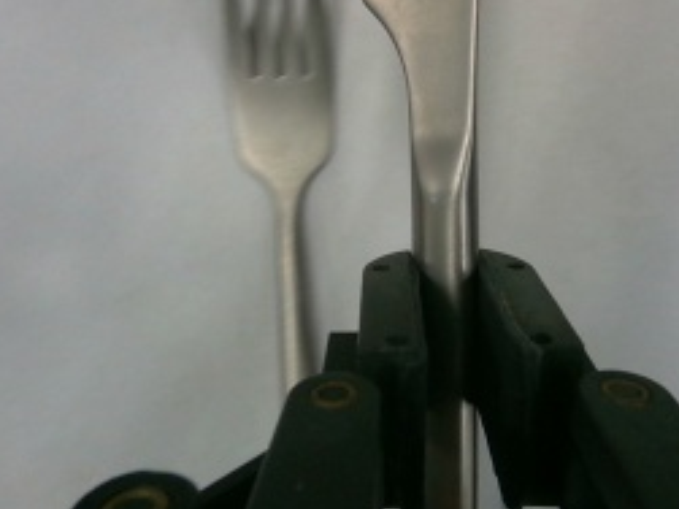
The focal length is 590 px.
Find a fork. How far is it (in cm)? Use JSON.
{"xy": [277, 47], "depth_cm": 14.1}
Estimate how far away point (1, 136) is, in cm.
13.4
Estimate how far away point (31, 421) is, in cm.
13.3
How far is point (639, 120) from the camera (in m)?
0.148
